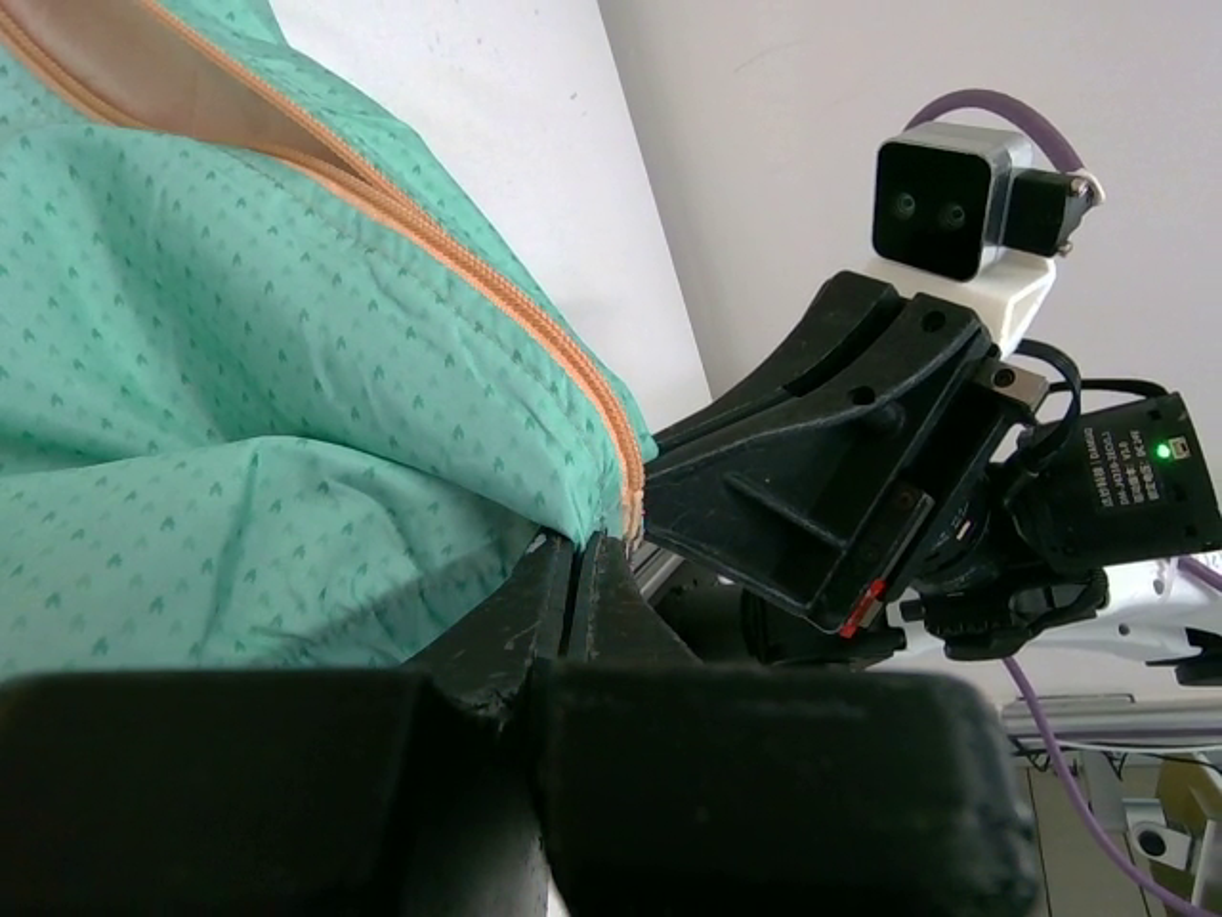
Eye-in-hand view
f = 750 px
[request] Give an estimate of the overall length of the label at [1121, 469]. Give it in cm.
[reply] Around 2.7cm long.
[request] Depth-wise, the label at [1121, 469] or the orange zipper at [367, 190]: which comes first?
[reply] The orange zipper is closer.
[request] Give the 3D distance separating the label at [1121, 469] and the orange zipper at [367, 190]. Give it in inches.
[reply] Best guess: 10.0in.
